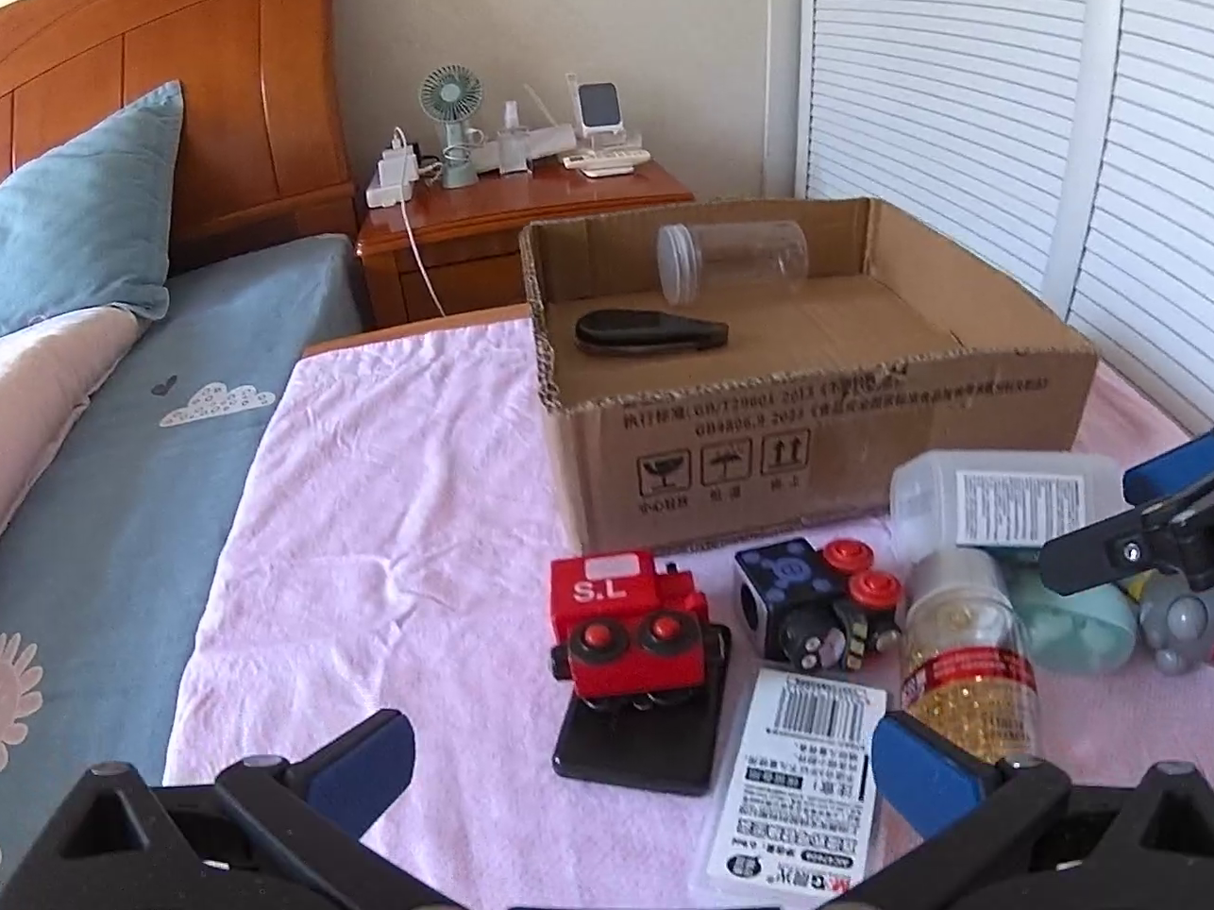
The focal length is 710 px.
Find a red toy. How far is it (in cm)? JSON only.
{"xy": [628, 625], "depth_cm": 22.0}
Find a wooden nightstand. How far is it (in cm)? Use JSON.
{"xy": [464, 228], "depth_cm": 85.4}
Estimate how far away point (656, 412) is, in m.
0.242
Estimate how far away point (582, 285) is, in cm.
44.7
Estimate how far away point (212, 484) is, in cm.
49.4
